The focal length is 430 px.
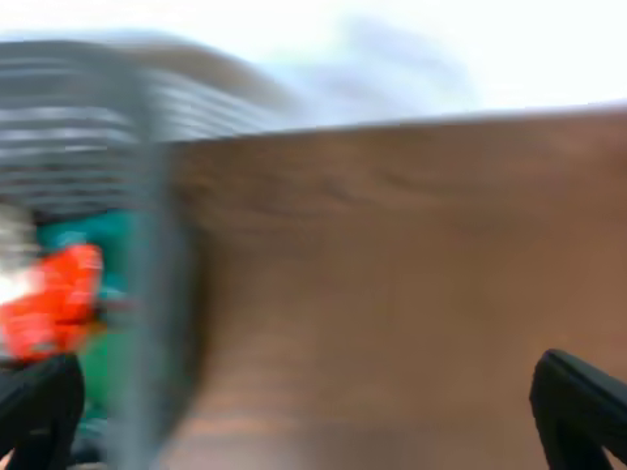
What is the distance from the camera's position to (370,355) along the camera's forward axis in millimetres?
467

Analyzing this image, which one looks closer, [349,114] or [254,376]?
[254,376]

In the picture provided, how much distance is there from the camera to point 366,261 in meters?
0.50

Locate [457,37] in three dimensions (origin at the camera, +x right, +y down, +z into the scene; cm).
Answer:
(14.0, -19.1, 40.7)

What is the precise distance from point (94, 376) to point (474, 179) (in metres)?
0.47

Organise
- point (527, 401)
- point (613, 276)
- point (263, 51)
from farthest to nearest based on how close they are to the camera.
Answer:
point (613, 276) > point (527, 401) > point (263, 51)

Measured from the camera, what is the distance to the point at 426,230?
51.2cm

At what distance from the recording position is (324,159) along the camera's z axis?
539 mm

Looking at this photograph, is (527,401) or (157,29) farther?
(527,401)

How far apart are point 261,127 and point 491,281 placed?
1.096 feet

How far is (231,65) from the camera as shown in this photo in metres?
0.42

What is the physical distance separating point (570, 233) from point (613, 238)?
2.09 inches

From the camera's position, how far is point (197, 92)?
17.78 inches

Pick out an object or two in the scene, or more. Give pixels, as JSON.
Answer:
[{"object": "basket wall", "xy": [153, 263]}]

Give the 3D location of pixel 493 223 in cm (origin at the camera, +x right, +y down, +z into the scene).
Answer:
(21.9, -1.4, 51.6)

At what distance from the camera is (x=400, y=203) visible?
0.52m

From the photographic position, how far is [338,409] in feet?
1.47

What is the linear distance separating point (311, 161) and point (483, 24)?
241 millimetres
